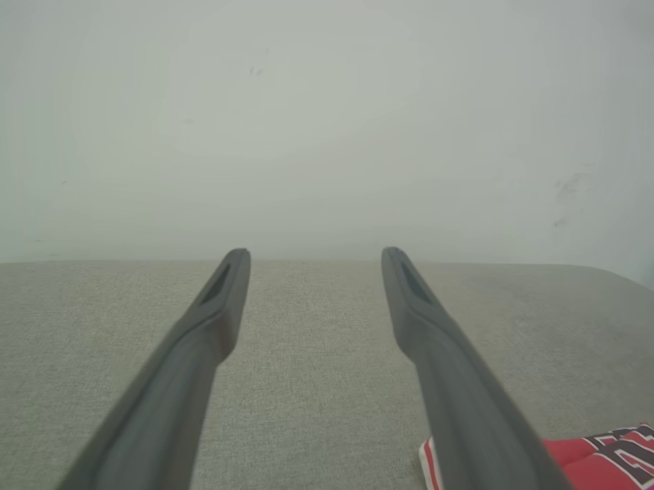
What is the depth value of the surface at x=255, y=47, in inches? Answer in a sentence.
The range from the camera to the surface at x=255, y=47 is 20.5 inches.
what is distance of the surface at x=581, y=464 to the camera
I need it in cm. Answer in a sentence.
The distance between the lens and the surface at x=581, y=464 is 21.7 centimetres.
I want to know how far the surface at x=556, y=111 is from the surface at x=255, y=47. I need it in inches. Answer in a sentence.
The surface at x=255, y=47 lies at a distance from the surface at x=556, y=111 of about 24.3 inches.
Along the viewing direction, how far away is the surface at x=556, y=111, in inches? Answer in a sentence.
Along the camera's viewing axis, the surface at x=556, y=111 is 26.6 inches out.
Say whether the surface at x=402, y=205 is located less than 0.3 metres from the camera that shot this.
No
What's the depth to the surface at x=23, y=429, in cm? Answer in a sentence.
Relative to the camera, the surface at x=23, y=429 sits at a depth of 21.9 centimetres.
